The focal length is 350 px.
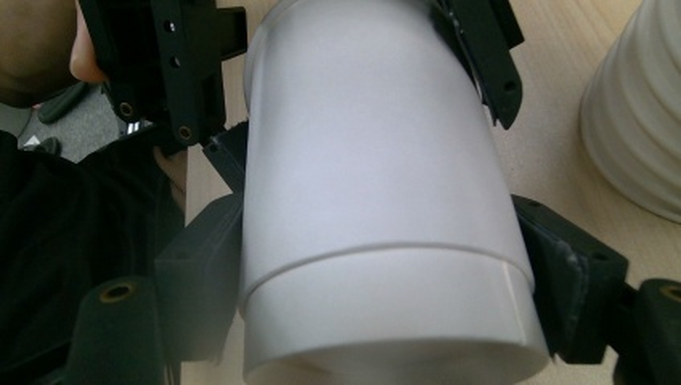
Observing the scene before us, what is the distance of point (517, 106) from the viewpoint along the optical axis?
0.315 feet

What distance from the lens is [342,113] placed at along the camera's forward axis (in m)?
0.066

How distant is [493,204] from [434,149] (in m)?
0.016

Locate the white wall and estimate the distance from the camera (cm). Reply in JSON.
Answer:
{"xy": [378, 257], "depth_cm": 5.2}

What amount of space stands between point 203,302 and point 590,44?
19.5cm

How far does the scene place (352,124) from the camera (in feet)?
0.209

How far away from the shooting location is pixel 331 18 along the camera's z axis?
78 mm

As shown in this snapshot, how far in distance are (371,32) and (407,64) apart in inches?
0.43

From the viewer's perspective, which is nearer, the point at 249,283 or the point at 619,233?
the point at 249,283

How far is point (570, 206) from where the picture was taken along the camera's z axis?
5.57 inches

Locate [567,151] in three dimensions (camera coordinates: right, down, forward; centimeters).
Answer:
(9.8, -1.8, 14.9)

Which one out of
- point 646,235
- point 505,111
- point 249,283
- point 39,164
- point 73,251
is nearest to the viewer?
point 249,283

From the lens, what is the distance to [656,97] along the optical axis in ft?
0.337

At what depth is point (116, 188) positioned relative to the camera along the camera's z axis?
28.4 centimetres

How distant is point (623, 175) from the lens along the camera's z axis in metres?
0.128

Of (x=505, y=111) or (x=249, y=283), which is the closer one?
(x=249, y=283)

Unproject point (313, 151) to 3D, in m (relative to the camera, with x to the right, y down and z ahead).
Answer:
(-0.005, -0.008, 0.064)

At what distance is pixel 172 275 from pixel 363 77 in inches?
2.01
